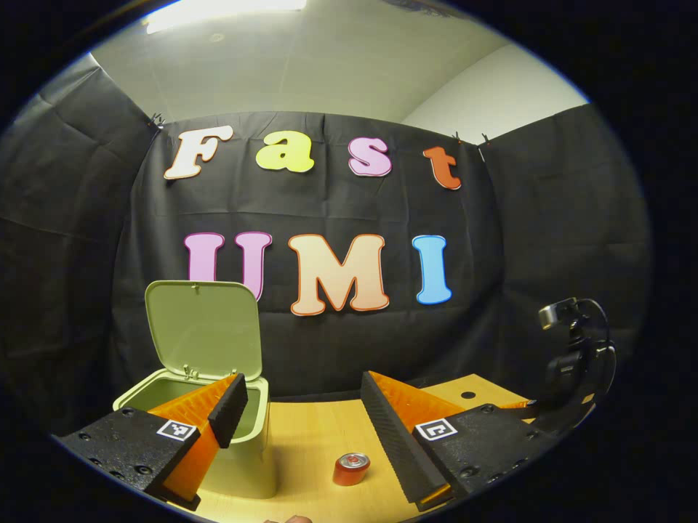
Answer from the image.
I'm checking: the spot at (122, 232) further than 22 cm from the camera?
yes
How far away does the spot at (260, 351) sit from the point where this was shot? Measure in cm. Number only.
29.9
Depth check: is the spot at (155, 131) in front of the spot at (123, 348) from the camera's point of view?
no
What's the camera's distance to the spot at (388, 176)? Measure in cm. Number only.
82.2
How far back from the lens is the spot at (283, 139)? Measure in cm. Number only.
75.5
How far off is the spot at (126, 196) from whoever took this picture? Measure in cm. Number only.
51.0
